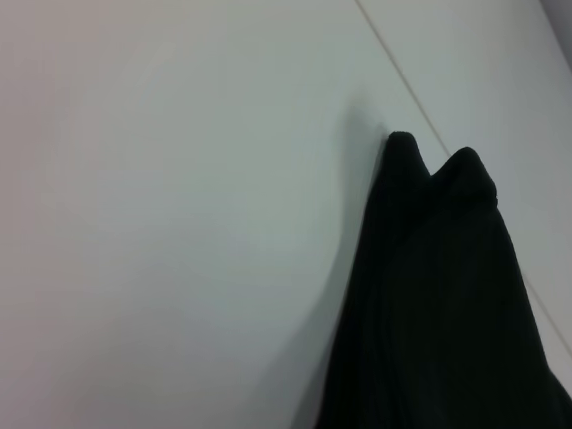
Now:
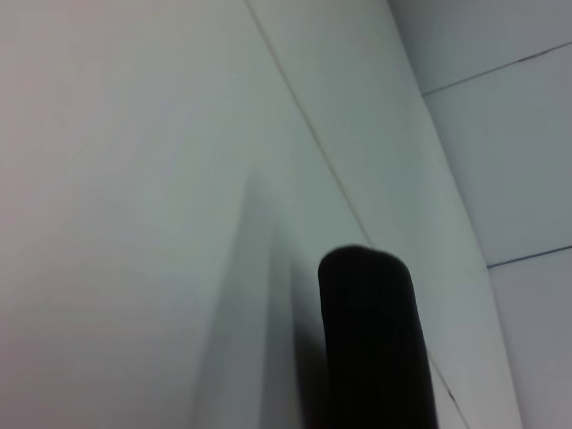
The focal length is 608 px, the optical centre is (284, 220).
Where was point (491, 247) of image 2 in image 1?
out of view
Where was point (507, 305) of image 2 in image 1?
out of view
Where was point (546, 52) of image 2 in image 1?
out of view
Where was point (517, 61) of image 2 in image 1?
out of view
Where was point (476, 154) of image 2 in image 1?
out of view
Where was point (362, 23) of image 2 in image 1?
[542, 98]
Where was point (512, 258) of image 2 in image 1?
out of view
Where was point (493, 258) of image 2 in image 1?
out of view
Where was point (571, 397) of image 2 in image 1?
out of view
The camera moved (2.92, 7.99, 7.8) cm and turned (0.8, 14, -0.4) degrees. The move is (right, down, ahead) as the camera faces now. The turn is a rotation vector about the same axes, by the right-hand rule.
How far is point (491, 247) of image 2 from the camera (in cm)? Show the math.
Same point in image 1: out of view, so can't triangulate
Depth by eye ≈ 105.2 cm
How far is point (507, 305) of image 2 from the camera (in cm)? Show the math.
Same point in image 1: out of view, so can't triangulate
Depth by eye ≈ 101.3 cm
